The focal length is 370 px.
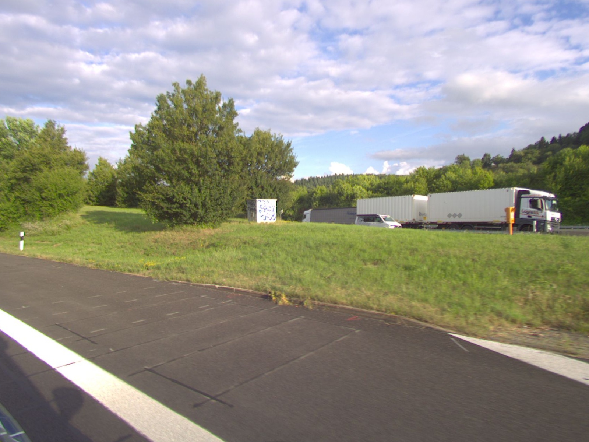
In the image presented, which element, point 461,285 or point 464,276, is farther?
point 464,276

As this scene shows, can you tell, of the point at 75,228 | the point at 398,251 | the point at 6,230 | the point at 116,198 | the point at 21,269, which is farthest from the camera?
the point at 116,198

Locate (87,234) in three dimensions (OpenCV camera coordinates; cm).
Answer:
(-1315, 86, 2271)

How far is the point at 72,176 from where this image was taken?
30084mm

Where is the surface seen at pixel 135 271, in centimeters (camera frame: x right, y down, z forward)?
(-459, 142, 1040)

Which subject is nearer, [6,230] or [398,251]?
[398,251]

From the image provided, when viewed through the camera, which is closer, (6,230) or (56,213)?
(56,213)

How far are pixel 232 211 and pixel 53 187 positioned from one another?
724 inches

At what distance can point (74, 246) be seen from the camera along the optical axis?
66.9 ft

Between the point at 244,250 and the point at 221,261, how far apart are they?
2.58 meters

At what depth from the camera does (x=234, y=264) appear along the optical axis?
1027 centimetres

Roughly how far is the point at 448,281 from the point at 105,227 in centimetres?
2240

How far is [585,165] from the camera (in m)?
59.9

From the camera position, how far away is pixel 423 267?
8.56 meters

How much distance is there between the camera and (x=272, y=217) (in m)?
23.0

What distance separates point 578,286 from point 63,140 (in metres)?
38.4

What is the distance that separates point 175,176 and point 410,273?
12.4m

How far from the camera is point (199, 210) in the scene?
17.4 meters

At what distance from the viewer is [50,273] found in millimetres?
10968

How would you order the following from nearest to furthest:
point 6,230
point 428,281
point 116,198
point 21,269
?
1. point 428,281
2. point 21,269
3. point 6,230
4. point 116,198

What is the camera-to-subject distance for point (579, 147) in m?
65.0

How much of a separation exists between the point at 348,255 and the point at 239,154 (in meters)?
9.65

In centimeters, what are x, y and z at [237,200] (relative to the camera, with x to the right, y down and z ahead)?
(-292, -102, 1865)
